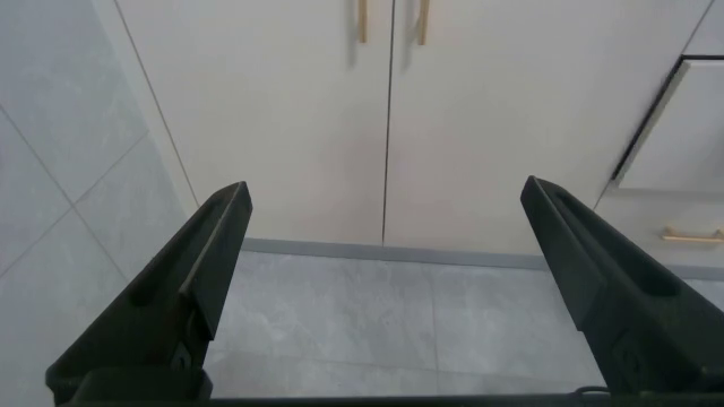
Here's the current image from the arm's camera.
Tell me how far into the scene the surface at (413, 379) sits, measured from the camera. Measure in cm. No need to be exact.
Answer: approx. 76 centimeters
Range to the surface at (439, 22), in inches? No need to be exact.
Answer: approx. 20 inches
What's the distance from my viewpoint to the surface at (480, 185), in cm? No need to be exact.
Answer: approx. 71 centimeters
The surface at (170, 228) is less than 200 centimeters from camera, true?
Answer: yes
